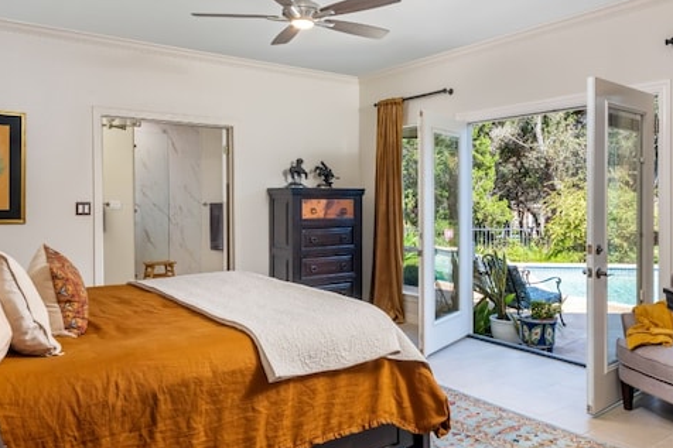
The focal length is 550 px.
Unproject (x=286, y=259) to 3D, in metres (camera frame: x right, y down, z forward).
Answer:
(-0.47, 0.34, 5.37)

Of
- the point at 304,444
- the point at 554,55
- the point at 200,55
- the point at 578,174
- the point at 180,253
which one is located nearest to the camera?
the point at 304,444

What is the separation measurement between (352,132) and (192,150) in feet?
6.88

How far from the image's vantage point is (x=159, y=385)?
1.88m

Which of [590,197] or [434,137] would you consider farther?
[434,137]

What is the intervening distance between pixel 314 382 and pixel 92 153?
337 cm

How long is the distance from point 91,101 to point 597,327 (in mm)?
4162

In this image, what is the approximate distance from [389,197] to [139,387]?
3965 mm

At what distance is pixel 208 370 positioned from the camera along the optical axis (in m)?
1.97

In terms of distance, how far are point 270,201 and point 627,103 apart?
343 cm

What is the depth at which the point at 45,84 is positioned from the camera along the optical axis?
4491 mm

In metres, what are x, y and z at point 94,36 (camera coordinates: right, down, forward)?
(-1.93, -1.51, 4.58)

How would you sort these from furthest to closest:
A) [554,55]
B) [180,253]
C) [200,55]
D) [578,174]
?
[578,174]
[180,253]
[200,55]
[554,55]

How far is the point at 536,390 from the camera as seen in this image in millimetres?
3598

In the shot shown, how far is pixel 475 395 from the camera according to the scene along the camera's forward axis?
11.6 ft

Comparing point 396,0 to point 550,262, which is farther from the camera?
point 550,262

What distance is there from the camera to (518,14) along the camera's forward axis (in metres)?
3.89

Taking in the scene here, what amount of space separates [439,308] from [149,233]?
13.1ft

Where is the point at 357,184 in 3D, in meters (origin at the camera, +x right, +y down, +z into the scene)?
(0.24, -0.44, 6.19)

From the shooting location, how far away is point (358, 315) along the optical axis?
2.38 meters

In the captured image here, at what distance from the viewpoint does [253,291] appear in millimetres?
2959

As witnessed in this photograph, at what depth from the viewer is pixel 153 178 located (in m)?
7.01

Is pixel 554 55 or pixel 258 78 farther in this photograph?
pixel 258 78
